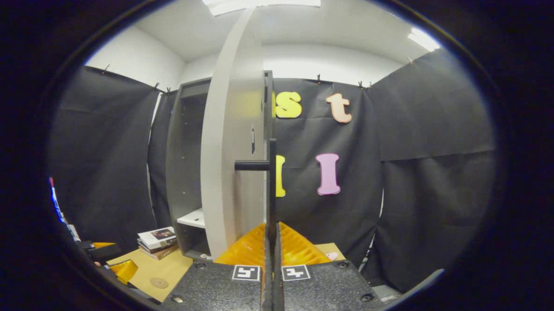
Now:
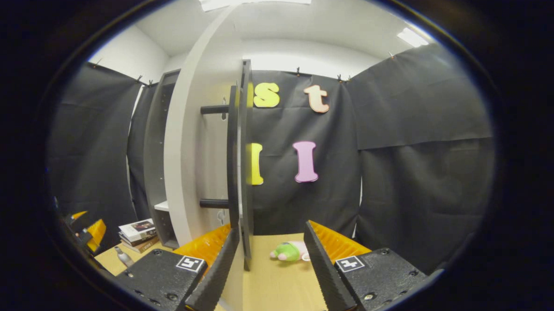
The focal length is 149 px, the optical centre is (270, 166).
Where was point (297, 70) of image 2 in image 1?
[318, 77]
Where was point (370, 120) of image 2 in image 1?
[393, 130]
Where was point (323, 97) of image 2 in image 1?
[345, 106]
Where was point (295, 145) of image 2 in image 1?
[318, 158]
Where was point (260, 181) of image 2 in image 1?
[282, 193]
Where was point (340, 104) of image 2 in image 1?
[363, 113]
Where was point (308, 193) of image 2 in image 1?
[330, 205]
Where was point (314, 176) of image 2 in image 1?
[336, 189]
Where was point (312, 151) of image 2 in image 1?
[335, 163]
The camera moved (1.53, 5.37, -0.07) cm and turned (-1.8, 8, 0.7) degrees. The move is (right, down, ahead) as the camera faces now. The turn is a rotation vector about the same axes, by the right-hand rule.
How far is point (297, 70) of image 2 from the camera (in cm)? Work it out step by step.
Same point in image 1: (318, 77)
Lens distortion: too large to triangulate
Depth ≈ 96.9 cm
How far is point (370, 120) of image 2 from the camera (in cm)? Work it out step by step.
Same point in image 1: (393, 130)
Lens distortion: too large to triangulate
Depth ≈ 80.7 cm
